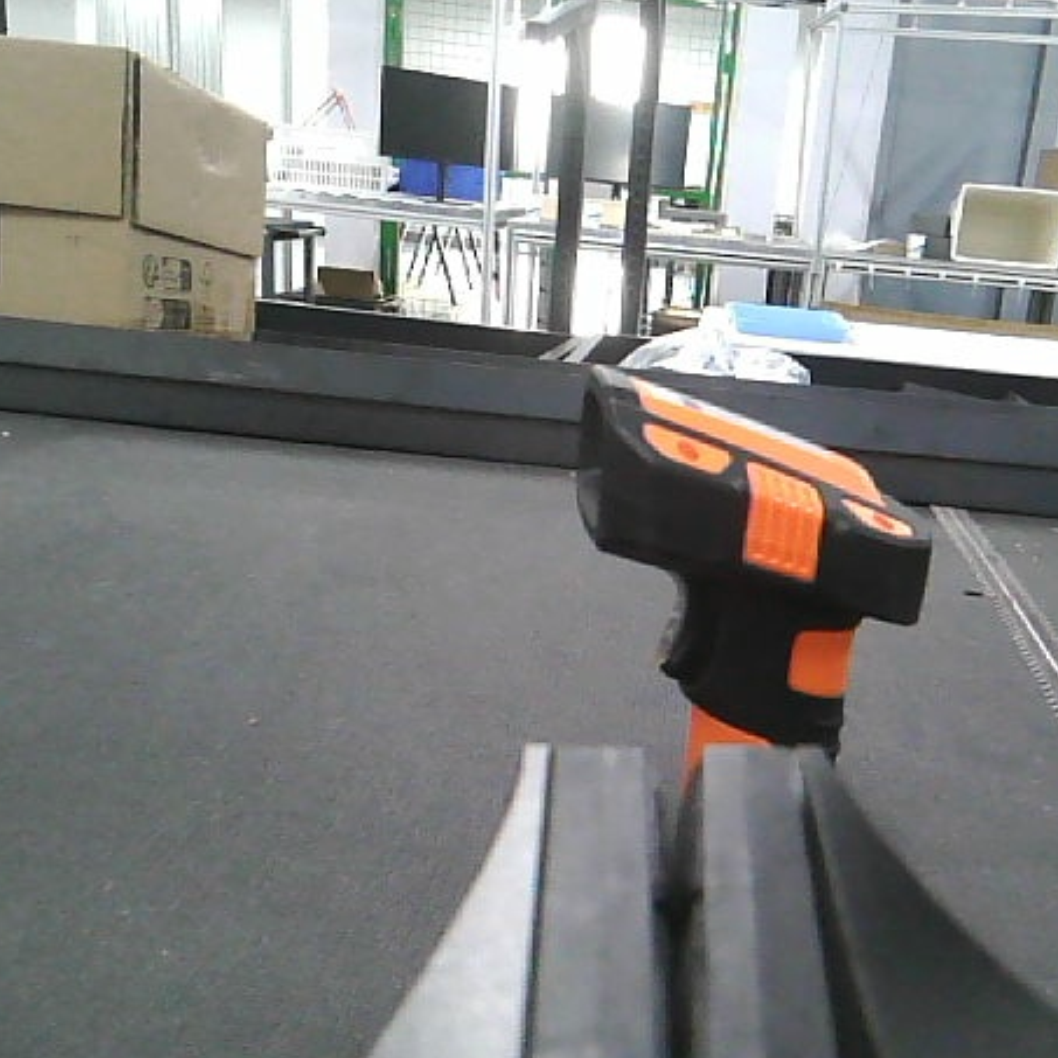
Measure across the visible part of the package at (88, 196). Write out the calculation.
True size ≈ 21.6 cm
Edge pixels: (77, 321), (102, 48)
Apparent size = √((102 - 77)² + (321 - 48)²) = 274 px
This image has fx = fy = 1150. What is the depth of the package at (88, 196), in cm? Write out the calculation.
Depth = focal length · true size / apparent size = 1150 · 21.6 / 274 = 90.7 cm
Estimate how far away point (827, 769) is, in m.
0.107
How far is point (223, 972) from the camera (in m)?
0.347
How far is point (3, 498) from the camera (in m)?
0.750
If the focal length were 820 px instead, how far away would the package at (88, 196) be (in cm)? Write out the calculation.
Depth = focal length · true size / apparent size = 820 · 21.6 / 274 = 64.6 cm
